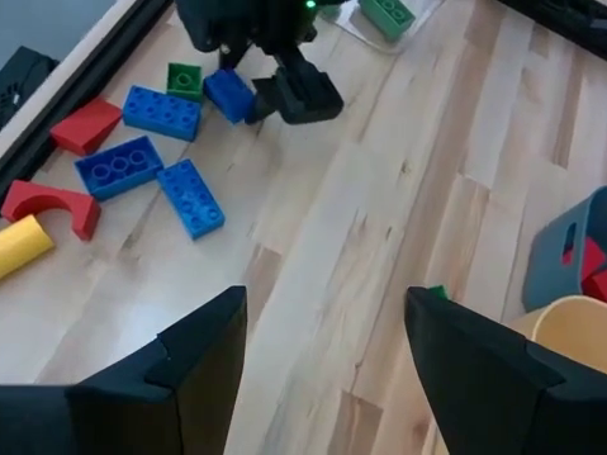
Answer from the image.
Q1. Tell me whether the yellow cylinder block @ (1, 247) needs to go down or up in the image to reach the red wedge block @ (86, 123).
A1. up

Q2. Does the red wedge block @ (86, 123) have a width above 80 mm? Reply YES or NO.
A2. NO

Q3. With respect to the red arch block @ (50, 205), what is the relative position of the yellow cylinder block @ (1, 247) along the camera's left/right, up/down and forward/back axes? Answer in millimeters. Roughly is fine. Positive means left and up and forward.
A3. 14, -33, -36

